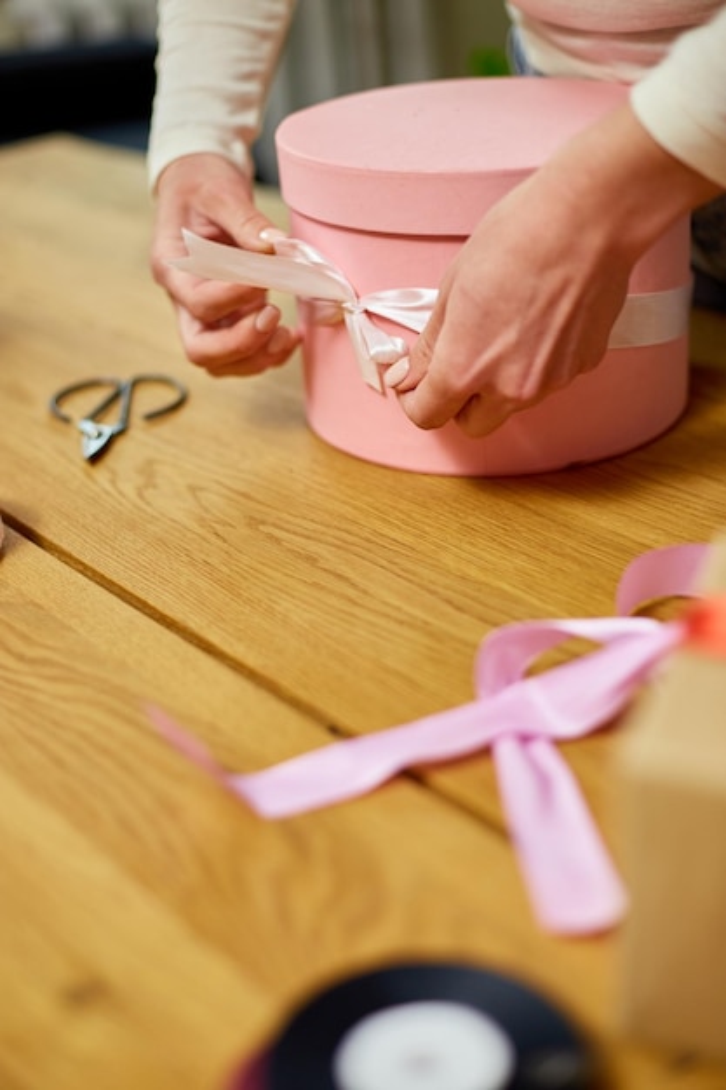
When the white satin ribbon @ (397, 300) and the pink ribbon bow on table @ (510, 739) are compared by distance to the camera, the closer is the pink ribbon bow on table.
The estimated length of the pink box lid is 17.1 centimeters.
